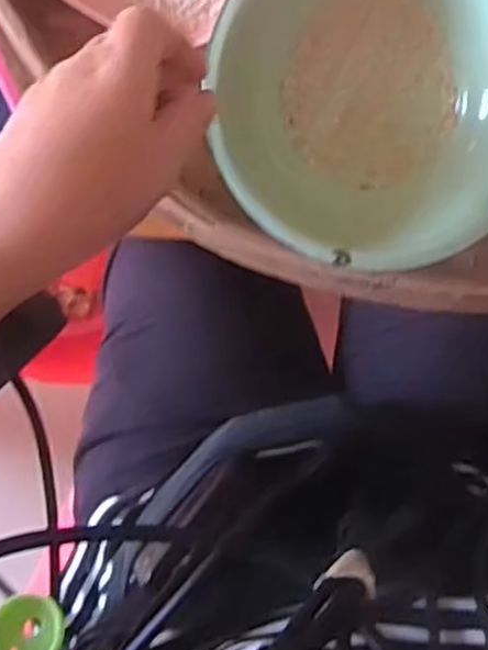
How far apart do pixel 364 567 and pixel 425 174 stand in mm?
286

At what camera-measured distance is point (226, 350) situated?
1.913 feet

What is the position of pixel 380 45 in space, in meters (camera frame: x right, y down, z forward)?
(0.082, -0.169, 0.437)

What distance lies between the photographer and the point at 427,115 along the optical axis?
0.450 metres

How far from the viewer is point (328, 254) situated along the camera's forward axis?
419 mm

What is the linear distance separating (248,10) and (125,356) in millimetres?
260

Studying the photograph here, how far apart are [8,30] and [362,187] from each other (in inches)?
8.70

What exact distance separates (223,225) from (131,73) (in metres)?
0.146

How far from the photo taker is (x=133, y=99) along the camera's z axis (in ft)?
1.000

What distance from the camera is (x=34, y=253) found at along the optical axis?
11.54 inches

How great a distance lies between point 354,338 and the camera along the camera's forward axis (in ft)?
1.857

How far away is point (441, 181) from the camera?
1.501 feet

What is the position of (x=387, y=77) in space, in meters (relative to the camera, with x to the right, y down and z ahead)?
(0.087, -0.152, 0.444)

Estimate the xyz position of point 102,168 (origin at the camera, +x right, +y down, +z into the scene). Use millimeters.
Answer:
(-55, -63, 301)

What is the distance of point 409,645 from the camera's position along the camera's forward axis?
12.86 inches

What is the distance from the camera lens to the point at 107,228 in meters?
0.312
